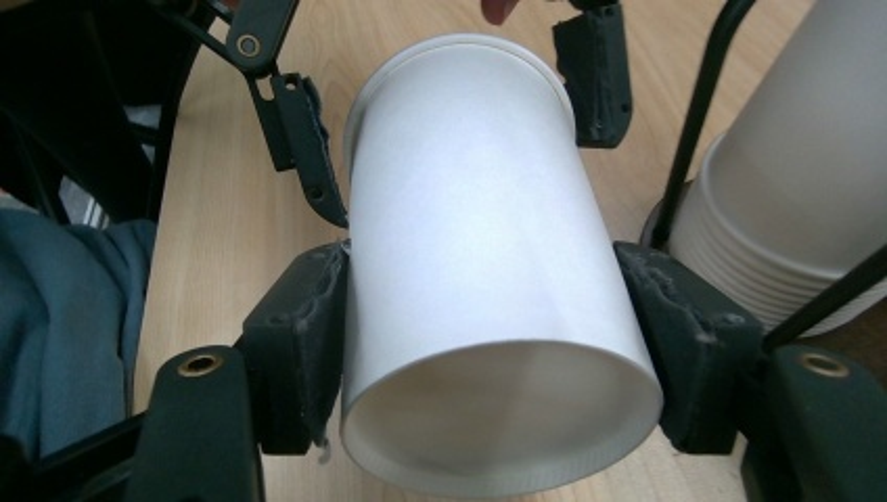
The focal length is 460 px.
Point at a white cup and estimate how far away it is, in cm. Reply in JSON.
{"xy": [503, 394], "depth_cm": 7.1}
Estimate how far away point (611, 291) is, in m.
0.073
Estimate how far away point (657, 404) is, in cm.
7.1
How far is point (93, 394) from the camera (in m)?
0.204
